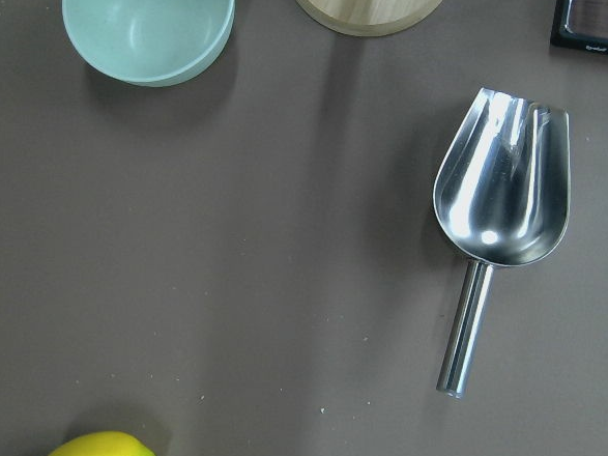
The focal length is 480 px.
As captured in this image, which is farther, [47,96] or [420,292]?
[47,96]

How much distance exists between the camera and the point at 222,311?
0.40m

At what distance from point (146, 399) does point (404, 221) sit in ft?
0.84

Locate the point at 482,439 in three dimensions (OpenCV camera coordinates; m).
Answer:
(0.138, 0.164, 0.369)

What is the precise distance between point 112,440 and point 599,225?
40.9cm

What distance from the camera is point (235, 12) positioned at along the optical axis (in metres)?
0.42

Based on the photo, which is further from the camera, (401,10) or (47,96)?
(47,96)

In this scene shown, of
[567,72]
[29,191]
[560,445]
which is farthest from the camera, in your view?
[29,191]

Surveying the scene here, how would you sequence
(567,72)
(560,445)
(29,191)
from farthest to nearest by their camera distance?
1. (29,191)
2. (567,72)
3. (560,445)

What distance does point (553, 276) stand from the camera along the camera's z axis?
375mm

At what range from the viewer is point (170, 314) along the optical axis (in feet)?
1.31

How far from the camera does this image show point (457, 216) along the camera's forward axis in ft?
1.17

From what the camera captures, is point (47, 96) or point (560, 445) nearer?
point (560, 445)

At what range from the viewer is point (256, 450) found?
0.38 meters

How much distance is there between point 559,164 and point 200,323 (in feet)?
1.01

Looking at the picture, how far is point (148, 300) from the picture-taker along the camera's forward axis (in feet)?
1.32

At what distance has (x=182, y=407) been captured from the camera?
391 mm

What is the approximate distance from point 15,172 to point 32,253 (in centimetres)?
7.3

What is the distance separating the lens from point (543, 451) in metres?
0.36

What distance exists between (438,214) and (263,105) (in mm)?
173

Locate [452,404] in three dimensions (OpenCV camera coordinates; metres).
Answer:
(0.115, 0.138, 0.373)

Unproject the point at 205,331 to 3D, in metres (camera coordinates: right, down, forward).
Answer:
(-0.080, 0.084, 0.395)
